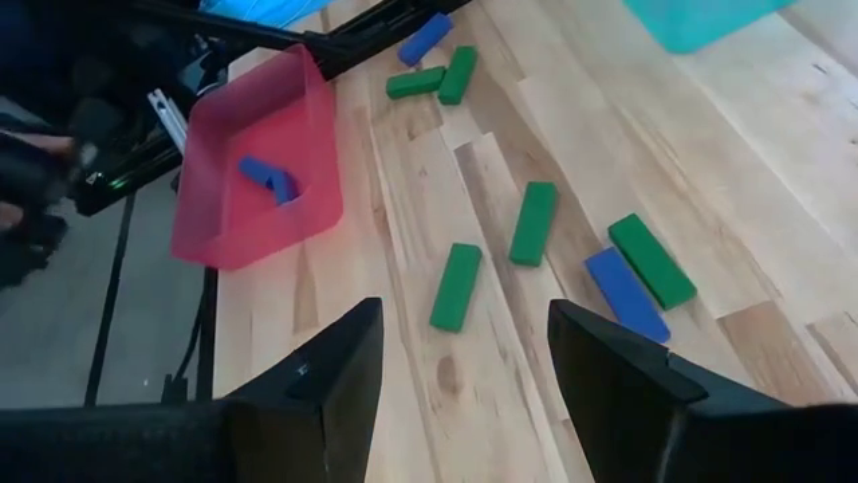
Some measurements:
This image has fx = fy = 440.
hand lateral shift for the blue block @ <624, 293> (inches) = right by 5
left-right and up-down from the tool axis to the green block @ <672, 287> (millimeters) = right by 154 / down by 81
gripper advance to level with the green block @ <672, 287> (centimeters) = 18
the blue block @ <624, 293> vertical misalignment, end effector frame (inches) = down by 4
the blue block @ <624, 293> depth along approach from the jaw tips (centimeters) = 19
